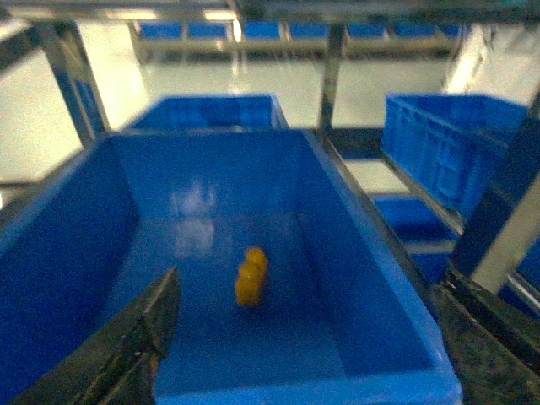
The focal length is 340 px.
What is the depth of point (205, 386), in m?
0.369
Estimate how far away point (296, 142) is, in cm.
59.9
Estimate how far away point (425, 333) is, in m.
0.225
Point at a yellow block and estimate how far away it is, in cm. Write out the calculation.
Location: (251, 276)
Edge pixels: (245, 306), (259, 248)
Apparent span = √((259 − 245)² + (306 − 248)²) = 60 px
True span ≈ 7.9 cm
Distance from the camera = focal length × true span / apparent span = 340 × 7.9 / 60 = 44.8 cm
